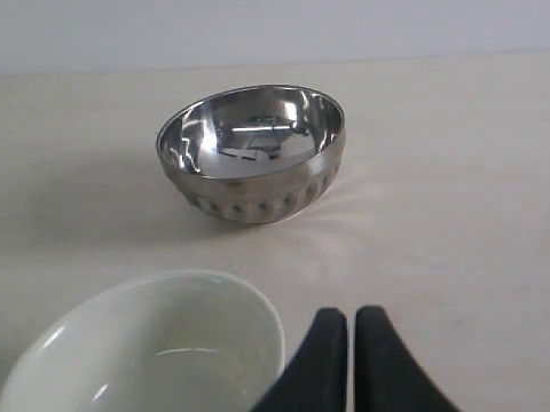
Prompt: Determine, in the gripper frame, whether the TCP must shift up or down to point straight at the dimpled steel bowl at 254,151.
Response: down

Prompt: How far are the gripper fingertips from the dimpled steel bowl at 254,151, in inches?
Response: 13.3 in

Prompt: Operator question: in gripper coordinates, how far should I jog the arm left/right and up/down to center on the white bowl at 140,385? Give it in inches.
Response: 4.5 in left and 5.2 in down

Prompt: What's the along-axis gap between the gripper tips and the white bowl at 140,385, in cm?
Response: 15.3 cm

